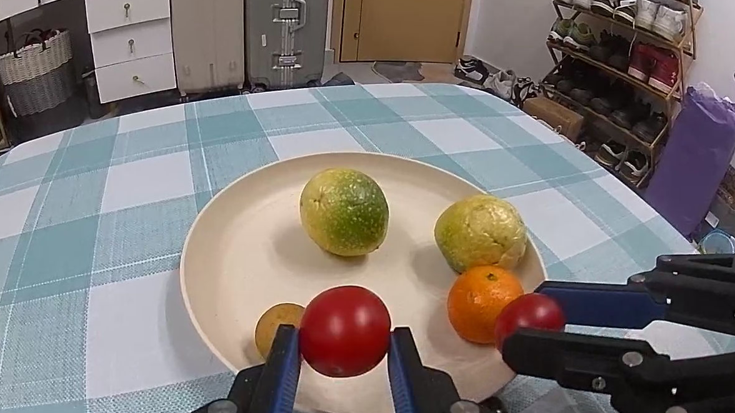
**Question:** To get the small orange near <480, 292> over to the cream round plate near <247, 258>, would it have to go right or left in the image?
**Answer:** Left

**Question:** So to get the red tomato near <345, 329> to the small orange near <480, 292>, are we moving it closer to the camera or farther from the camera?
**Answer:** Farther

**Question:** Is the red tomato near <345, 329> skinnier than 6 cm?
**Answer:** Yes

**Question:** Is the small orange near <480, 292> found to the left or right of the red tomato near <345, 329> in this wrist-cam image?
**Answer:** Right

